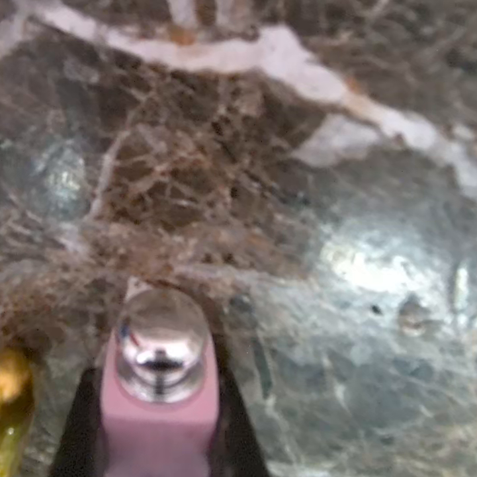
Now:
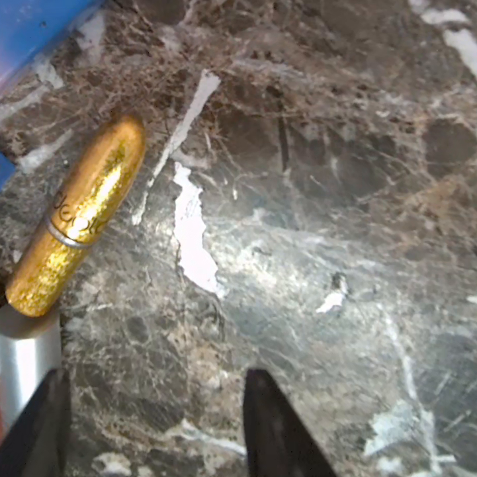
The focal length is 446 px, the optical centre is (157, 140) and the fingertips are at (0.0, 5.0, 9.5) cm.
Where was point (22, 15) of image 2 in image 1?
out of view
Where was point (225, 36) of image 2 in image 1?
[157, 235]
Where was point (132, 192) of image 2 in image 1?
[43, 423]
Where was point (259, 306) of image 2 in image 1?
out of view
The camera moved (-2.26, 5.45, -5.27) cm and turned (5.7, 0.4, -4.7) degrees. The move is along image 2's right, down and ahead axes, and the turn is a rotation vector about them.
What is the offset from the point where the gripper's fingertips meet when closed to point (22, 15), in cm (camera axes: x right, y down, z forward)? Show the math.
Match in image 1: out of view, so can't triangulate
Depth by eye ≈ 12.1 cm
Right of the camera ≈ -3.7 cm
Down from the camera ≈ -3.2 cm
Offset = (right, down, depth) − fingertips = (-3.7, -3.2, 12.1) − (0.0, 5.0, 9.5) = (-3.7, -8.2, 2.6) cm
If I closed now, would that point be between the fingertips? no
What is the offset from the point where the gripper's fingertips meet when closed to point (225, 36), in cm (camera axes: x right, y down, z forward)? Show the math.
Match in image 1: (157, 235)
Lens distortion: small
With the camera's turn undone = (157, 235) rotated by (-5.7, -0.4, 4.7) degrees = (144, 282)
Parallax in y = 282 − 36 = 246 px
Pixels from centre = 282 − 140 = 142 px
Depth = (focal length × move down − pixels from centre × move ahead) ÷ parallax = (446 × 5.45 − 142 × (-5.27)) ÷ 246 = (2430.7 − (-748.34)) ÷ 246 = 3179.04 ÷ 246 = 12.9 cm
Right of the camera ≈ 2.0 cm
Down from the camera ≈ -2.8 cm
Offset = (right, down, depth) − fingertips = (2.0, -2.8, 12.9) − (0.0, 5.0, 9.5) = (2.0, -7.8, 3.4) cm
If I closed now, would that point be between the fingertips? no
